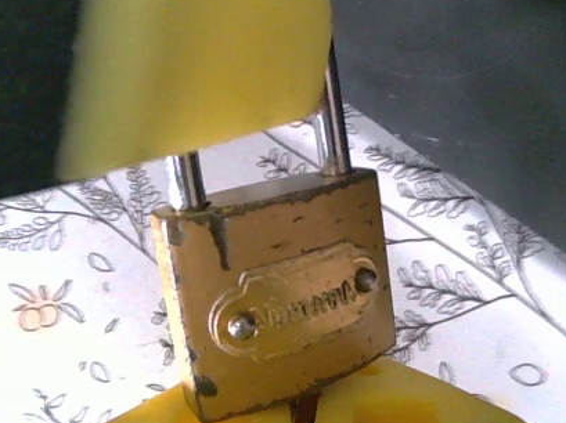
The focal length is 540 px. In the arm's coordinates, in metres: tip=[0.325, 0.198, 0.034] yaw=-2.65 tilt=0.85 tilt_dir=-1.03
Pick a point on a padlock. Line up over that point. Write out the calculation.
Padlock: pixel (274, 299)
Where the gripper would land: (305, 372)
Gap right in the image ≈ -0.002 m
Gap up in the image ≈ 0.007 m
Image right, in the arm's axes = (cos(yaw), sin(yaw)) = (cos(-2.65), sin(-2.65)) = (-0.882, -0.472)
Image up, in the arm's axes = (-sin(yaw), cos(yaw)) = (0.472, -0.882)
Move = gap right × image right + gap up × image up = -0.002 × (-0.882, -0.472) + 0.007 × (0.472, -0.882) = (0.005, -0.005) m
Goal = tip + move = (0.325, 0.198) + (0.005, -0.005) = (0.330, 0.193) m
Length of the move = √(0.005² + (-0.005)²) = 0.007 m
Lined up before moving (within 0.02 m)? 0.007 < 0.02, so yes
